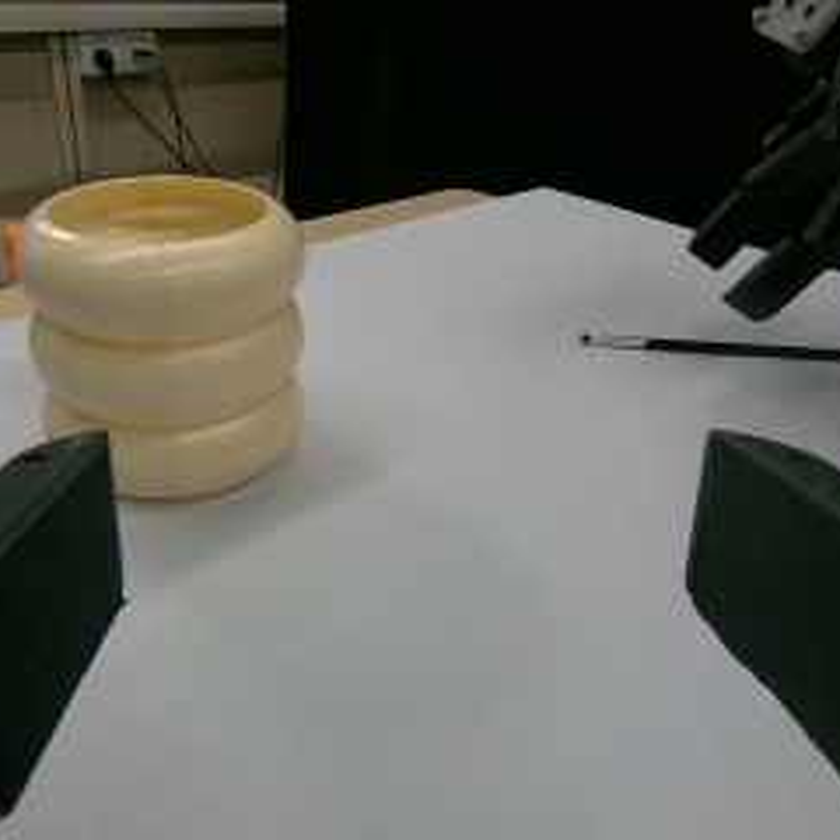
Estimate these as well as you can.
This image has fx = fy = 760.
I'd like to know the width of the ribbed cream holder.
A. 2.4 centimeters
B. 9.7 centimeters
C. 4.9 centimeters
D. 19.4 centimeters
B
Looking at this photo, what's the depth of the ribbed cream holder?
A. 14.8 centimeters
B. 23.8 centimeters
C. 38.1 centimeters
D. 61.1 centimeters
B
